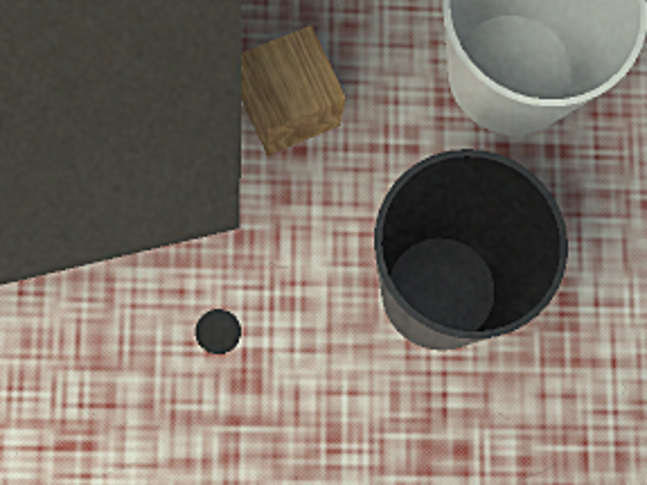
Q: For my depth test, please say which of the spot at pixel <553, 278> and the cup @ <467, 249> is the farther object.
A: The cup @ <467, 249>
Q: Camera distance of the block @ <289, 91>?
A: 643 mm
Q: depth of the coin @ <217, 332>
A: 650 mm
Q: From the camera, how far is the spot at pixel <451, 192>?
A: 617 mm
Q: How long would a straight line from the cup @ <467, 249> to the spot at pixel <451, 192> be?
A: 55 mm
